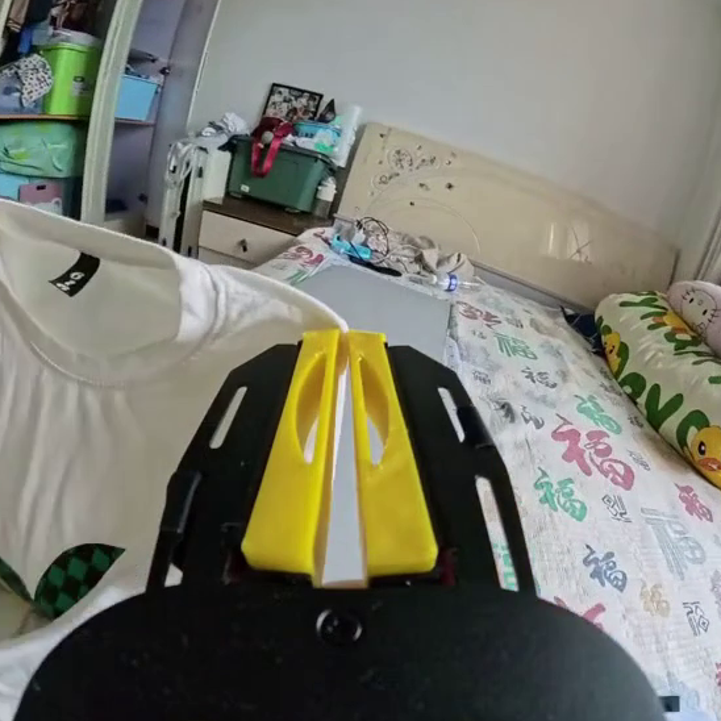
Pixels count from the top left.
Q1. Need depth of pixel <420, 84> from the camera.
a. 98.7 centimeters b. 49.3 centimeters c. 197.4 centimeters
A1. c

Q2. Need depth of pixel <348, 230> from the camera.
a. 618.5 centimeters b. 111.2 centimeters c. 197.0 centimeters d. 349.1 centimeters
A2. c

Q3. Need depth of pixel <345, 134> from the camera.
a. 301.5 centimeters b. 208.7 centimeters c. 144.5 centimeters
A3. b

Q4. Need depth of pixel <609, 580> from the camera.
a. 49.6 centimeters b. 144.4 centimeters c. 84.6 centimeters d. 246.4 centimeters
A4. a

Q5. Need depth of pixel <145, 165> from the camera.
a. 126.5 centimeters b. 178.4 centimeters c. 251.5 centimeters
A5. c

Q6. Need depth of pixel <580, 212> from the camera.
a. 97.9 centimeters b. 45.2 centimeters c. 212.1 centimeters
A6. c

